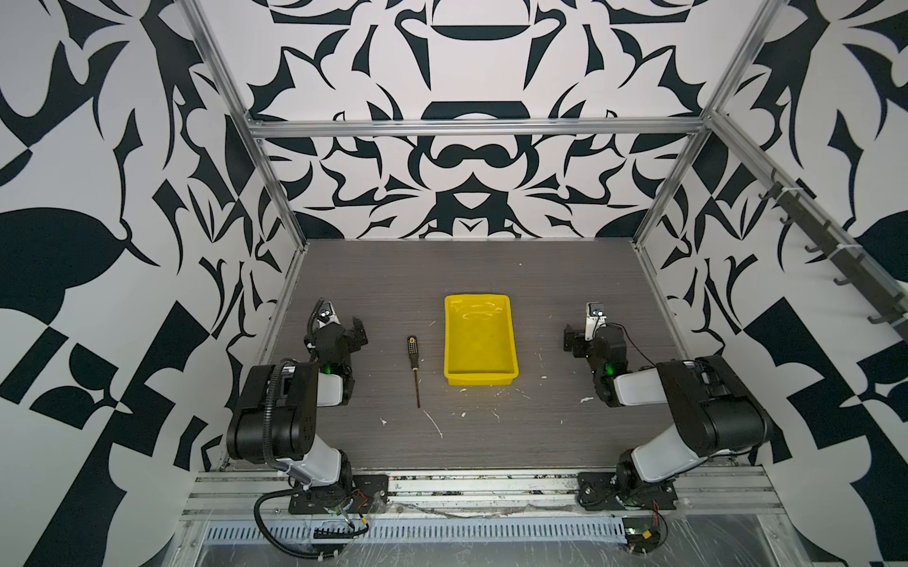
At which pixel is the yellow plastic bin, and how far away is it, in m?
(480, 347), 0.971 m
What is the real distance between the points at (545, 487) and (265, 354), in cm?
81.5
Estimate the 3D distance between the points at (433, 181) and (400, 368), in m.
0.565
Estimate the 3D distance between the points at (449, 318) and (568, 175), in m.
0.575
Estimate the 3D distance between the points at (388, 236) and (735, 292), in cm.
101.8
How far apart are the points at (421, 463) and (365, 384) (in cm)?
23.8
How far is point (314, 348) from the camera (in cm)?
72.1
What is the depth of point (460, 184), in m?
1.121
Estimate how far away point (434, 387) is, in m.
0.911
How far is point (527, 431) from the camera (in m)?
0.844
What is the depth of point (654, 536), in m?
0.712
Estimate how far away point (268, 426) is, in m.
0.431
